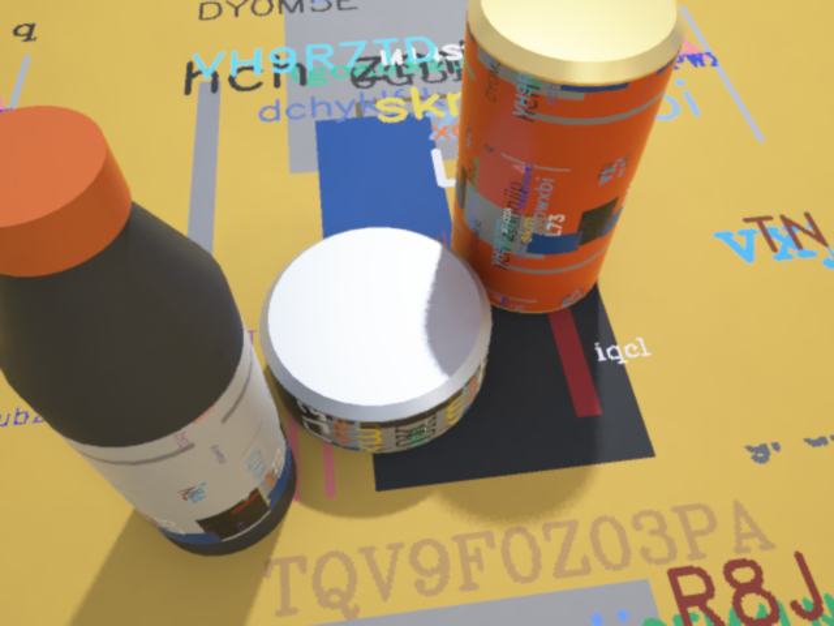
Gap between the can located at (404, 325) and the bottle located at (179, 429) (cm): 0.7
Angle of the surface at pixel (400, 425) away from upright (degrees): 0
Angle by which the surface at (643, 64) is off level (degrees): 45
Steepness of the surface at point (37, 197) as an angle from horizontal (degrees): 0
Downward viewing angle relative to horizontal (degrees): 56
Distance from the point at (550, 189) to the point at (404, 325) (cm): 6.9
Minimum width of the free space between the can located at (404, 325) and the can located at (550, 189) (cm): 0.6
